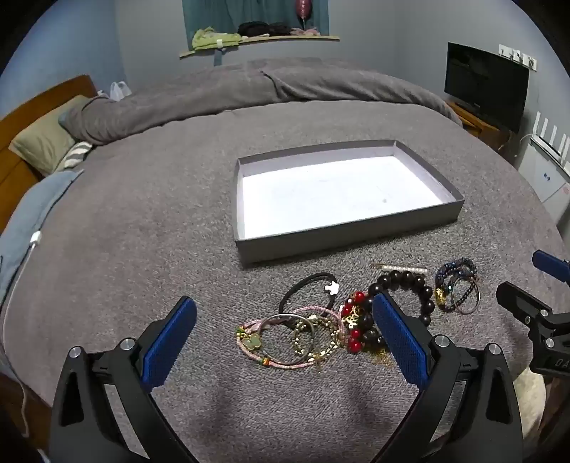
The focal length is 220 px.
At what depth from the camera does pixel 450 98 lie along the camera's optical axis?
1.12m

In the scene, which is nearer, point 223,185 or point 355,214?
point 355,214

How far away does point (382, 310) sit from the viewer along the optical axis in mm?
98

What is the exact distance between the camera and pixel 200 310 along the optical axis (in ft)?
0.64

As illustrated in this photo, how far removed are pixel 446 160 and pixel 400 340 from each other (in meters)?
0.46

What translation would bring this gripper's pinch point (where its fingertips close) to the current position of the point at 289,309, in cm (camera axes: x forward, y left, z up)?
(5.8, -0.4, -3.2)

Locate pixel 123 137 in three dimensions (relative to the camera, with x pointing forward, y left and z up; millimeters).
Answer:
(708, 715, 435)

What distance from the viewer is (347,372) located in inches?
6.32

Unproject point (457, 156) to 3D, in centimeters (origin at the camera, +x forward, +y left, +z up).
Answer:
(36.9, -40.1, 18.3)

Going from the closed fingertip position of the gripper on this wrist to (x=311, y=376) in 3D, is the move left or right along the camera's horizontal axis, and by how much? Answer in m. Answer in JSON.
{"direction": "right", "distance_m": 0.023}

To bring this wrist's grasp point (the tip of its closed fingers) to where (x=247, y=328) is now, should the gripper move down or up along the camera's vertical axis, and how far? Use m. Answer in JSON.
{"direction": "down", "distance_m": 0.046}

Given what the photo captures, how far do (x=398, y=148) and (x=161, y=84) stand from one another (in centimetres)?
137.1

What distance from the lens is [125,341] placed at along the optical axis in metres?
0.06

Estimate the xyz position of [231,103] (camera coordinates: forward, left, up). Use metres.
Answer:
(0.683, 0.197, 0.482)

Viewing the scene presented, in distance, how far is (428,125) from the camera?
0.51 metres

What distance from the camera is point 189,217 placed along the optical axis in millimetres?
303

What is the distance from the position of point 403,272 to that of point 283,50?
2.39 metres

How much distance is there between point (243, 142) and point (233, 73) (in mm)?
749

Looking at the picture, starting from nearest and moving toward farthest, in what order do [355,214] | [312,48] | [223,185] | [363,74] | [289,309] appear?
[289,309], [355,214], [223,185], [363,74], [312,48]

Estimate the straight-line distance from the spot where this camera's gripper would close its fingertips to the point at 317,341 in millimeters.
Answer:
77

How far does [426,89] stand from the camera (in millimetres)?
649

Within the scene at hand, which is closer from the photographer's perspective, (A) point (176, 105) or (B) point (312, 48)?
(A) point (176, 105)

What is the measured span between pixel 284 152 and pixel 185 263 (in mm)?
228

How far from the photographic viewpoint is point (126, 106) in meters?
0.77

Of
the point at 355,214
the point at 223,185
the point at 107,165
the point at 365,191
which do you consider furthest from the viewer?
the point at 107,165

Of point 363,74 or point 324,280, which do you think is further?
point 363,74

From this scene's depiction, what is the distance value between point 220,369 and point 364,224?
19.3 cm
